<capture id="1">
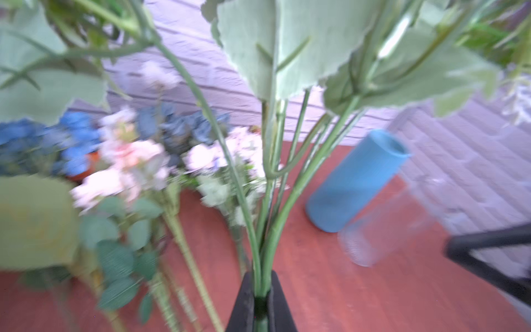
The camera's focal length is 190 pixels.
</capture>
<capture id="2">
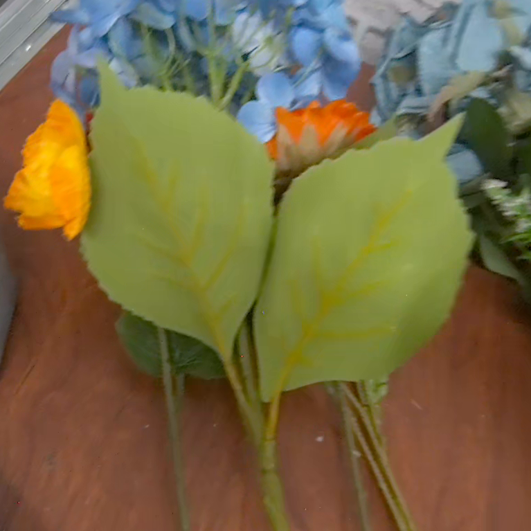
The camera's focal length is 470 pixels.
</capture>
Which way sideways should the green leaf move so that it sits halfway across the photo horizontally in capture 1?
right
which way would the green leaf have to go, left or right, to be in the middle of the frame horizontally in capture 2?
left
